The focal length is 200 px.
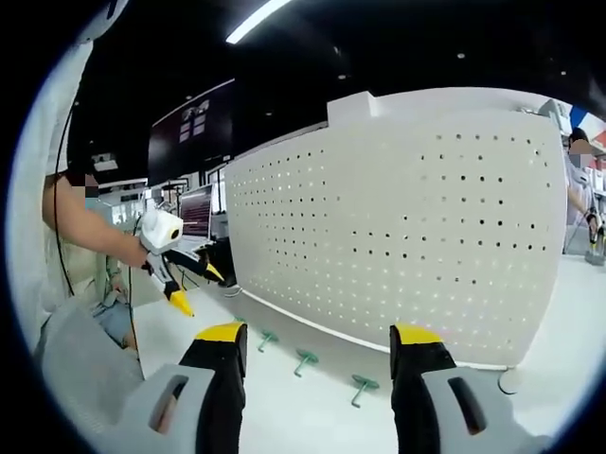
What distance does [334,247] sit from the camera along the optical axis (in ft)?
1.054

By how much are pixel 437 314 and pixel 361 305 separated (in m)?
0.127

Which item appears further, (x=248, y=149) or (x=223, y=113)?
(x=248, y=149)

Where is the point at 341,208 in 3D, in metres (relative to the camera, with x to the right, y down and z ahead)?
(0.041, -0.036, 0.301)

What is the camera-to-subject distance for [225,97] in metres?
0.579

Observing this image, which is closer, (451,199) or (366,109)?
(451,199)

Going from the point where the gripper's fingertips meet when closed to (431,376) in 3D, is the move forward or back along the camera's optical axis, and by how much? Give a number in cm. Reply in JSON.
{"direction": "back", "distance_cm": 8.3}

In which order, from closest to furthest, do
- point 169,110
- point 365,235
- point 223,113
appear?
point 365,235, point 223,113, point 169,110

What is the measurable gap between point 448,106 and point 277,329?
2987mm

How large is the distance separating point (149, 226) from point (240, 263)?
299 millimetres

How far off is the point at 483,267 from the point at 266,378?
1.129ft

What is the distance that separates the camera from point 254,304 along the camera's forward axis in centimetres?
48.5

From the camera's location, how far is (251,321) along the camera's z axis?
1.337 feet

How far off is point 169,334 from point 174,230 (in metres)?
0.245

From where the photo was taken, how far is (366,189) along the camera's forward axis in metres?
0.269

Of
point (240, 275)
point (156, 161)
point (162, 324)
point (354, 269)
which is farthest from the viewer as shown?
point (156, 161)

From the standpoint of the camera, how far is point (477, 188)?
175mm

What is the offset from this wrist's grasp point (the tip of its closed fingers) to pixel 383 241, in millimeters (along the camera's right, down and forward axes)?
(84, -43, 140)

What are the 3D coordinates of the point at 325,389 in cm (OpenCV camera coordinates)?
(1.5, 22.4, 22.2)

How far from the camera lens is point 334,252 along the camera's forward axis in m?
0.323

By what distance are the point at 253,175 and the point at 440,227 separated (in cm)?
38.2

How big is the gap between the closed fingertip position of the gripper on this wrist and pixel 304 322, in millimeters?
307

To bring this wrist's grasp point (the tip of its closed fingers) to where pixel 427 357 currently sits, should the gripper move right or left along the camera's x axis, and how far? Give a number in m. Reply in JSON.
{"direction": "right", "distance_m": 0.034}

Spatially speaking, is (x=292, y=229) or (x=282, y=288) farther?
(x=282, y=288)

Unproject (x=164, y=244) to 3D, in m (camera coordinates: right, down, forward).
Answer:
(-0.262, 0.021, 0.278)

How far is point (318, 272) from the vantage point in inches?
13.89

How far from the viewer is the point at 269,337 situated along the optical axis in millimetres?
342
